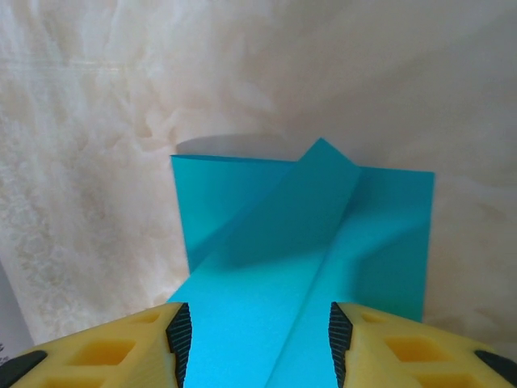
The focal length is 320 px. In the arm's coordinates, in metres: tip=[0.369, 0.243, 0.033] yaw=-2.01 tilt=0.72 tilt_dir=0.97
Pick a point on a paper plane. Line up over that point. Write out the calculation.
Paper plane: at (307, 234)
Spot straight below the gripper: (294, 290)
Error right in the picture: about 0.003 m
Error up in the picture: about 0.021 m
Picture right, in the arm's axes = (cos(yaw), sin(yaw)) = (cos(-2.01), sin(-2.01)) = (-0.425, -0.905)
Picture up, in the arm's axes = (-sin(yaw), cos(yaw)) = (0.905, -0.425)
Move = error right * picture right + error up * picture up = 0.003 * (-0.425, -0.905) + 0.021 * (0.905, -0.425) = (0.018, -0.012) m
New position = tip + move = (0.369, 0.243) + (0.018, -0.012) = (0.387, 0.231) m
Distance to move = sqrt(0.018^2 + (-0.012)^2) = 0.022 m
Lined up before the move (within 0.02 m)? 0.022 >= 0.02, so no
